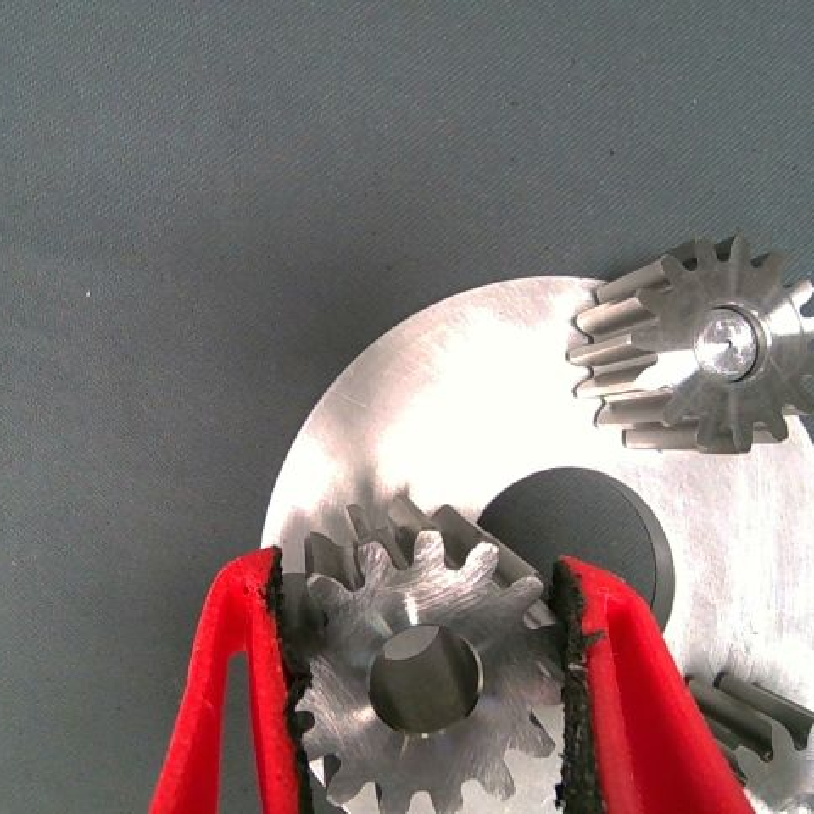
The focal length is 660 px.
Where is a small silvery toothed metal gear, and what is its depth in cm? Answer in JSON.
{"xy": [701, 360], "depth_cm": 12.2}
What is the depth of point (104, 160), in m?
0.141
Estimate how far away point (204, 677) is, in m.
0.075
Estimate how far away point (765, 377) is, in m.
0.122
